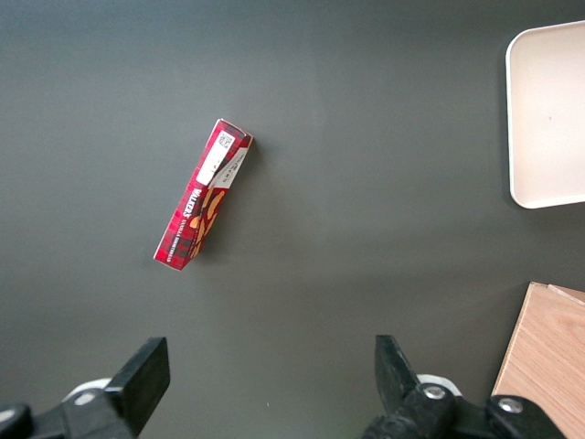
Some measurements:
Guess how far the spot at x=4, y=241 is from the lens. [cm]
~52.2 centimetres

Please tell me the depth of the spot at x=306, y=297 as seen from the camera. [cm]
~59.6 centimetres

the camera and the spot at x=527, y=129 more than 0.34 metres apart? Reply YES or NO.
YES

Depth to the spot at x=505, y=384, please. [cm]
~59.0 centimetres

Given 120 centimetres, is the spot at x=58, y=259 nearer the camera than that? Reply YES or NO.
YES

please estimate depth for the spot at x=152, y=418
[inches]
~24.9 inches

